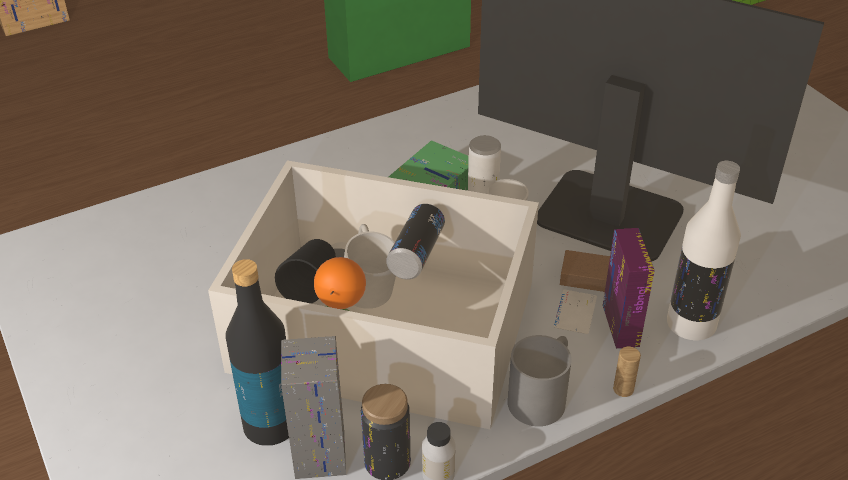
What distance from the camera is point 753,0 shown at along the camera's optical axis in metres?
4.032

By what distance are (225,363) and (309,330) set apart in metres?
0.176

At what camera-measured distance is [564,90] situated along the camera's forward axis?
66.28 inches

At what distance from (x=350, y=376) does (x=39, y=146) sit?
2292 millimetres

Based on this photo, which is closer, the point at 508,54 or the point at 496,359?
the point at 496,359

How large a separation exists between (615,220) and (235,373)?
0.722m

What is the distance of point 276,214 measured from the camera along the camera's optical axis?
5.258ft

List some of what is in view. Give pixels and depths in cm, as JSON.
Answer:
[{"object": "jar", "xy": [386, 431], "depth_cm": 132.3}]

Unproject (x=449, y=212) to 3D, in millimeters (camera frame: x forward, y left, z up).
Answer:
(1607, -39, 42)

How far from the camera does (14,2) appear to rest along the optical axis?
3838 millimetres

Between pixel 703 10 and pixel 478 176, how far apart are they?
0.460m

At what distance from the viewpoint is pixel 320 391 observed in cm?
128.7

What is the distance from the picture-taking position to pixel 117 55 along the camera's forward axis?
3.801 meters

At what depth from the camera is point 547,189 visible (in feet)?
6.087

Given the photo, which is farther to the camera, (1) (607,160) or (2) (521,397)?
(1) (607,160)

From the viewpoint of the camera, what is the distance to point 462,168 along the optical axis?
180.2 cm

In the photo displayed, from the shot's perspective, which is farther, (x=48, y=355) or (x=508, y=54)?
(x=508, y=54)

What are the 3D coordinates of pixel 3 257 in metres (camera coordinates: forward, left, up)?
(1.731, 0.694, -0.029)
